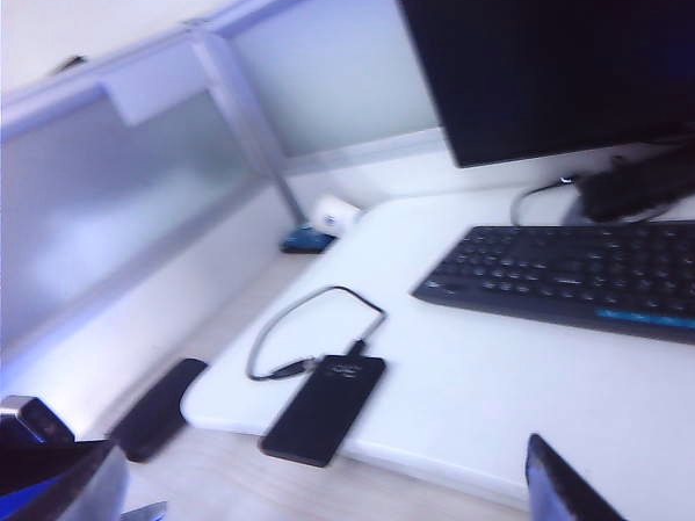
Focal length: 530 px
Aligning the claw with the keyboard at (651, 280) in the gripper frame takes 232 mm right and 179 mm down.
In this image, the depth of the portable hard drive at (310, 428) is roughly 474 mm.
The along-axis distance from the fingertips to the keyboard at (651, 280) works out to 304 mm.
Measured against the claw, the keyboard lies right.
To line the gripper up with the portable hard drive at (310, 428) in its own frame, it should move 57 mm left and 309 mm down.
